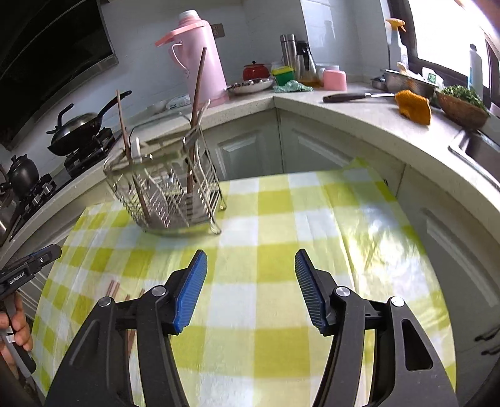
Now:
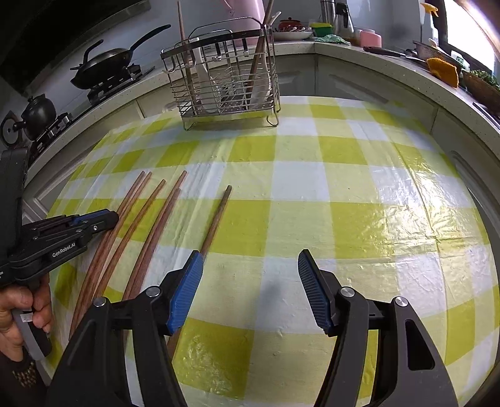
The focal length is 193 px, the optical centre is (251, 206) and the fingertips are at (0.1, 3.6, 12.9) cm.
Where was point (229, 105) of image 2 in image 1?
[174, 221]
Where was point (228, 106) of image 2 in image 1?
[173, 221]
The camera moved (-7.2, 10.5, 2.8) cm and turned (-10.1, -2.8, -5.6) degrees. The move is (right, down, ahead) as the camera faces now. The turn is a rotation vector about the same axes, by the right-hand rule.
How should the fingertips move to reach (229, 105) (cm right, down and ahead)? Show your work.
In image 1: (174, 221)
Lens distortion: too large to triangulate
Depth ≈ 25.6 cm
Right of the camera ≈ -3.2 cm
Down from the camera ≈ -14.8 cm
Offset = (right, down, depth) - fingertips = (-3.2, -14.8, 25.6) - (0.1, 3.6, 12.9) = (-3.3, -18.4, 12.7) cm
Between the fingers? no
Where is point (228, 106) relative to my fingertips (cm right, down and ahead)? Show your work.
In image 1: (173, 221)
Lens distortion: too large to triangulate
Depth ≈ 25.4 cm
Right of the camera ≈ -3.4 cm
Down from the camera ≈ -14.6 cm
Offset = (right, down, depth) - fingertips = (-3.4, -14.6, 25.4) - (0.1, 3.6, 12.9) = (-3.5, -18.2, 12.5) cm
Between the fingers? no
